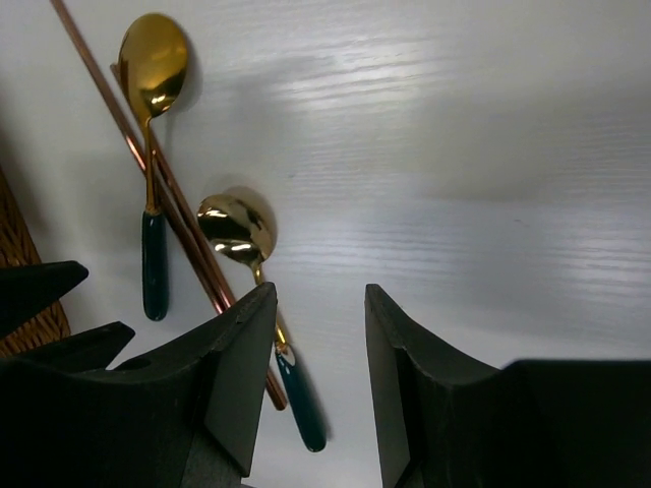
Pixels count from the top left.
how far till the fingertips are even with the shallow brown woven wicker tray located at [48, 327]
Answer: 0.062 m
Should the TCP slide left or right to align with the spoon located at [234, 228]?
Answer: Left
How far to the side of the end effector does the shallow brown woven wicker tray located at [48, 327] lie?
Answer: 0.216 m to the left
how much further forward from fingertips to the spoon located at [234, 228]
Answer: 0.053 m
